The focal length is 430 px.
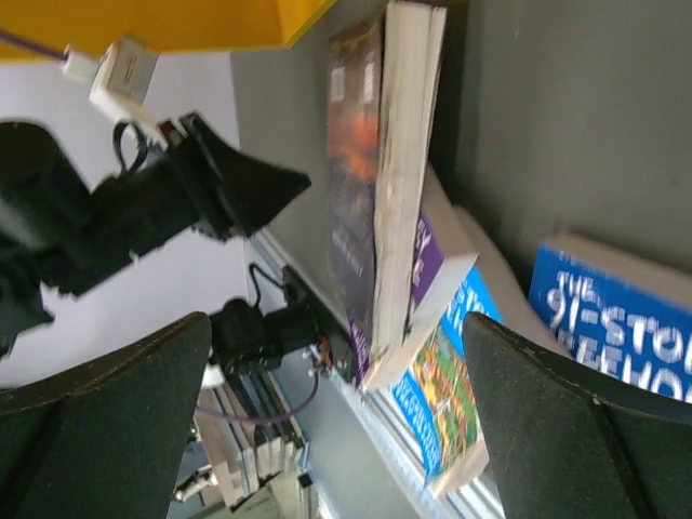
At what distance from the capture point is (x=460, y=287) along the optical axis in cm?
26.9

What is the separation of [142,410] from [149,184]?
24.3 centimetres

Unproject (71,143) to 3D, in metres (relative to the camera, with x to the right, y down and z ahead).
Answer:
(-0.391, -0.171, 0.598)

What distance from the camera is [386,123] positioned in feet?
0.815

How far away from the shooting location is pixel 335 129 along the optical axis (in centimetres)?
34.3

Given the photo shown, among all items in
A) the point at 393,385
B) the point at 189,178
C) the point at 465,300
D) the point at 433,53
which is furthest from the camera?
the point at 393,385

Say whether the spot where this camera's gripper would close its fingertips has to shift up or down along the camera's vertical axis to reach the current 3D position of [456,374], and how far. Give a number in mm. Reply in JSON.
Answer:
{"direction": "down", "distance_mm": 56}

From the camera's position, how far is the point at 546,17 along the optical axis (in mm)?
206

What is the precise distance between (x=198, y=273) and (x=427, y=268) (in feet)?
2.131

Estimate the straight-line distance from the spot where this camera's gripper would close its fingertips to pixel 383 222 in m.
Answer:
0.130

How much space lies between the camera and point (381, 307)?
285 mm

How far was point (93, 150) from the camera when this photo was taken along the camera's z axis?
61.8cm

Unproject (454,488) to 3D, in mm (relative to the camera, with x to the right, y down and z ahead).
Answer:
(83, 172, 321)

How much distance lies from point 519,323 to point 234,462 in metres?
0.706

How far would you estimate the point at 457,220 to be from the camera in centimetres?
26.6

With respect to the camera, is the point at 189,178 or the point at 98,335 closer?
the point at 189,178

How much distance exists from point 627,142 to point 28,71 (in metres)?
0.662

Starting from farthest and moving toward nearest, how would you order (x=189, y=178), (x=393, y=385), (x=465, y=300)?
(x=393, y=385) > (x=189, y=178) > (x=465, y=300)

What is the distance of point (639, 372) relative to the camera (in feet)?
0.620

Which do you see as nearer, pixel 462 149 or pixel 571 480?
pixel 571 480

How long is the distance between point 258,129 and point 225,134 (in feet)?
0.398

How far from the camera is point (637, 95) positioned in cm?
18.1

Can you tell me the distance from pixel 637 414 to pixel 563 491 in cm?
2.7

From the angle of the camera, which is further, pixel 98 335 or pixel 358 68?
pixel 98 335

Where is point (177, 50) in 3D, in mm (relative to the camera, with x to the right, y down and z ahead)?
(-153, -194, 383)

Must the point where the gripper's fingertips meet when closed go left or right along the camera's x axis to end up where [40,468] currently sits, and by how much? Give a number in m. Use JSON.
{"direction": "left", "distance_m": 0.044}

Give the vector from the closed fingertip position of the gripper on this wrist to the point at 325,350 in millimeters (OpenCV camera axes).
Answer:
(-23, 99, 427)
